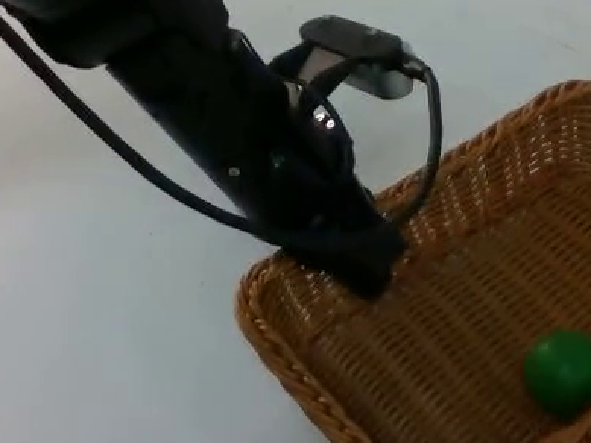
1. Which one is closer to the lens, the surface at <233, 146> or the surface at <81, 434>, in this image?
From the camera's viewpoint, the closer of the surface at <233, 146> and the surface at <81, 434> is the surface at <233, 146>.
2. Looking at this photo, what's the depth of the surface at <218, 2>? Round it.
Measured from the camera, the surface at <218, 2> is 42 cm away.
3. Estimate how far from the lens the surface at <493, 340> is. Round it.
From where the picture was taken, the surface at <493, 340> is about 55 cm away.
